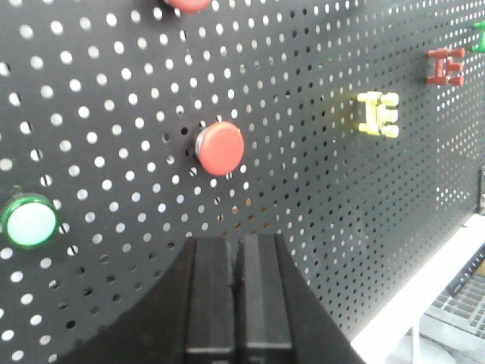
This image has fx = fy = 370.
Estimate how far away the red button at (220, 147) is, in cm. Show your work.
Real span ≈ 3.8 cm
Edge pixels: (211, 125), (231, 171)
Span in pixels = √((231 - 211)² + (171 - 125)²) = 50 px
Distance = focal length × real span / span in pixels = 370 × 3.8 / 50 = 28.1 cm
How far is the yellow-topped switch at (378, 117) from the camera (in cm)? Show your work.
Real span ≈ 4.4 cm
Edge pixels: (378, 92), (378, 135)
Span in pixels = 135 - 92 = 43 px
Distance = focal length × real span / span in pixels = 370 × 4.4 / 43 = 37.9 cm
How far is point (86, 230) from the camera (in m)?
0.239
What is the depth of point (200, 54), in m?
0.271
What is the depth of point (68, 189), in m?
0.228
